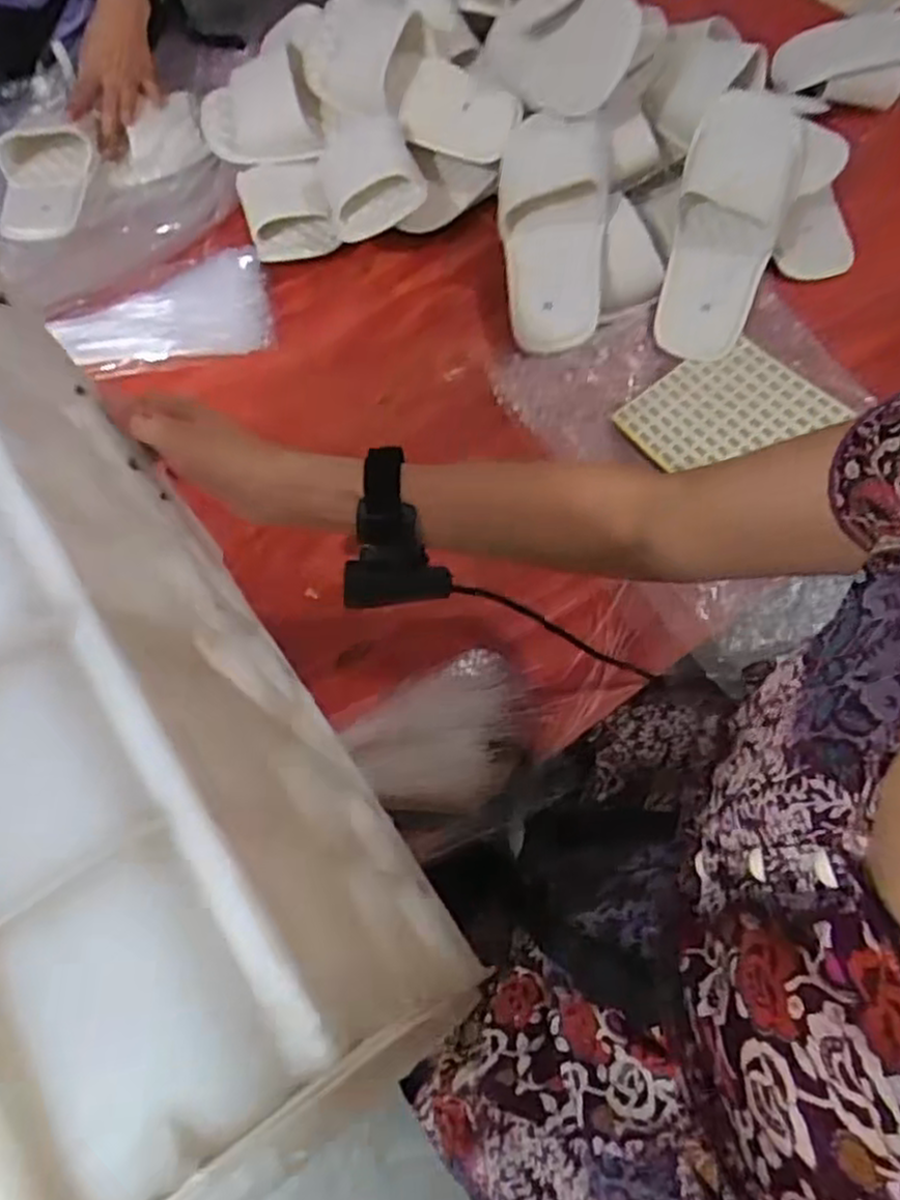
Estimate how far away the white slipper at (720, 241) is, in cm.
74.4
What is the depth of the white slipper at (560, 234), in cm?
72.4
